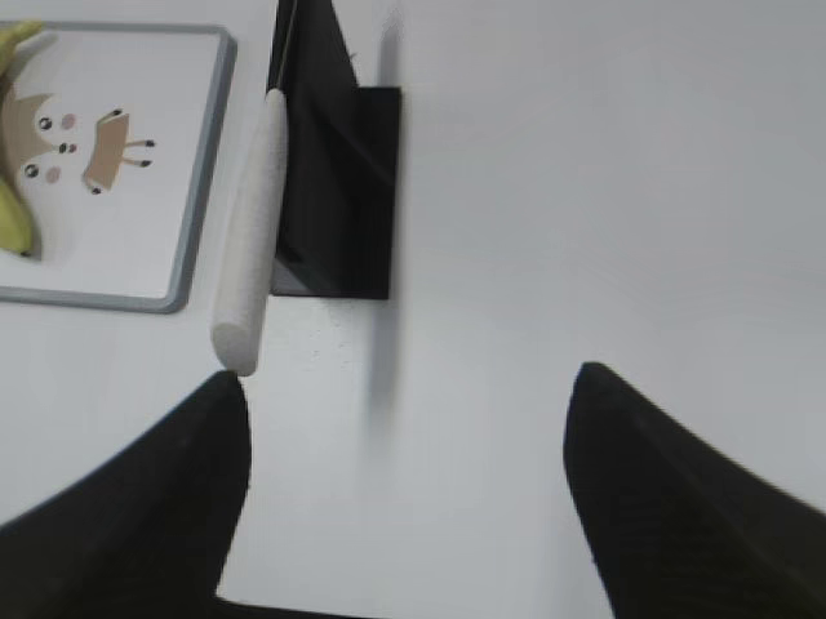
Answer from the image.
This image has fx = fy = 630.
**how far ahead of the gripper tips is the black stand seen at (340, 192) along its axis
Use centimetres.**
About 28.6 centimeters along the axis.

**how far ahead of the gripper tips is the banana seen at (16, 218) along its axis
Use centimetres.**
About 31.0 centimeters along the axis.

**Is the black stand seen at (340, 192) located at the right of the gripper, in this picture? True or false?**
false

